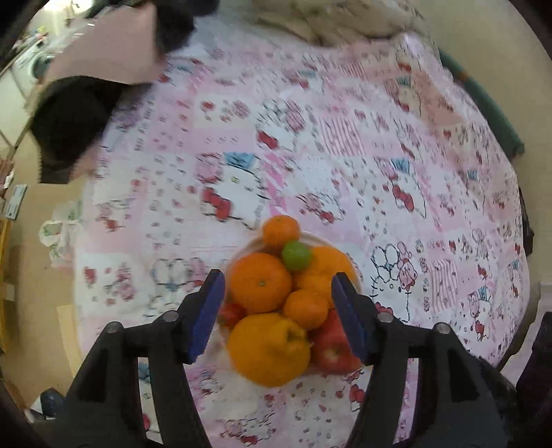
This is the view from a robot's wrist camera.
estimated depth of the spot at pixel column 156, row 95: 327 mm
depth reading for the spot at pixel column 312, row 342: 190 mm
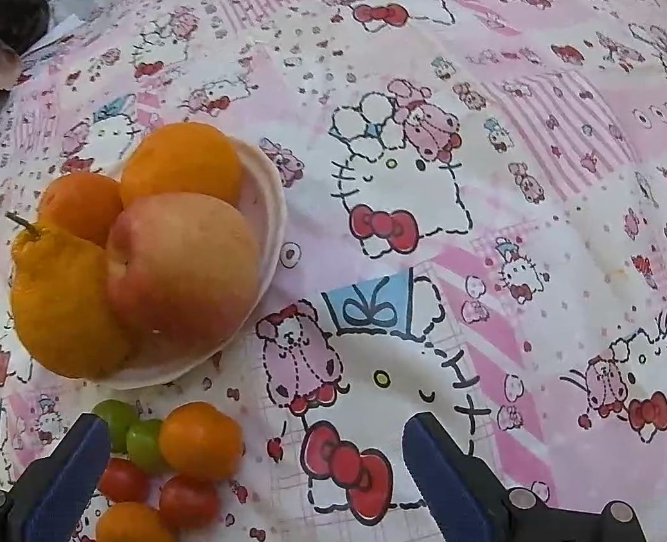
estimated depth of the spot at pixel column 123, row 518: 156 mm
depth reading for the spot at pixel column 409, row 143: 256 mm
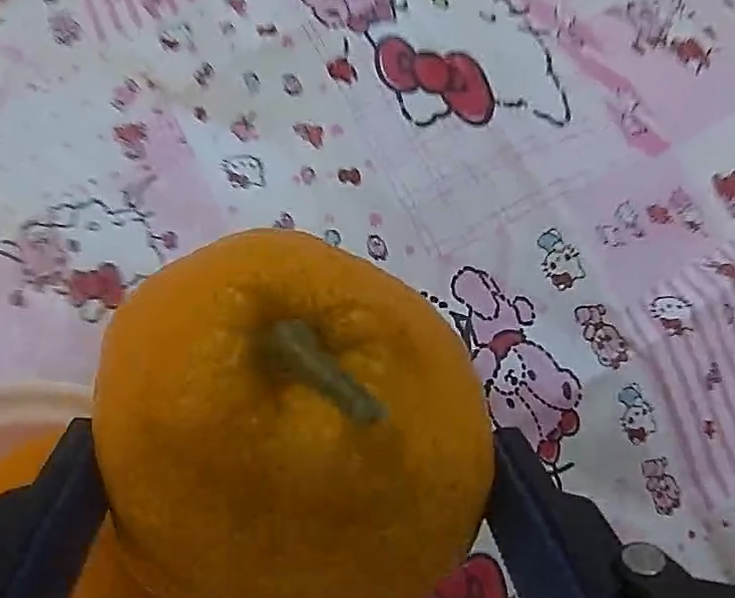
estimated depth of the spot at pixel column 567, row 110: 270 mm
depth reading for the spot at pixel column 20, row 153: 241 mm
